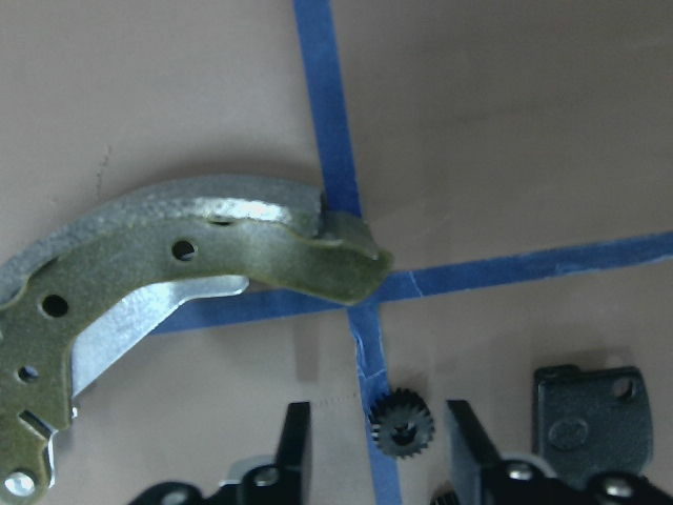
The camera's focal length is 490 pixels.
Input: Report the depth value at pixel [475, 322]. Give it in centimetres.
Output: 16.5 cm
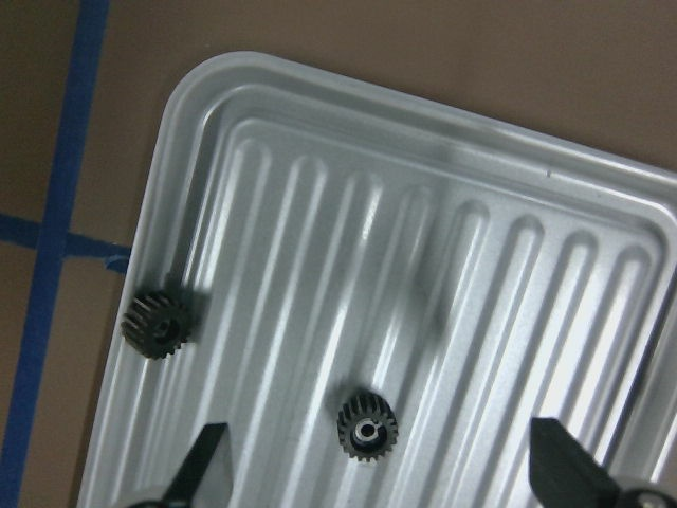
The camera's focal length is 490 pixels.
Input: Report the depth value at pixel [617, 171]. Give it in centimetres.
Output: 17.1 cm
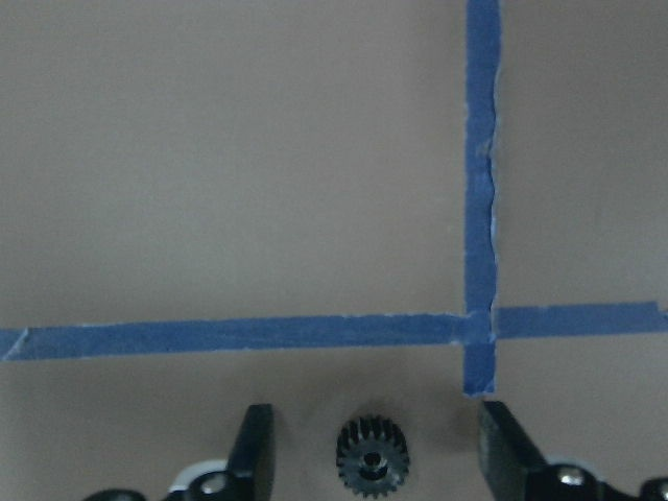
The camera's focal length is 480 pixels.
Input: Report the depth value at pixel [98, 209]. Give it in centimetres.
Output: 14.0 cm
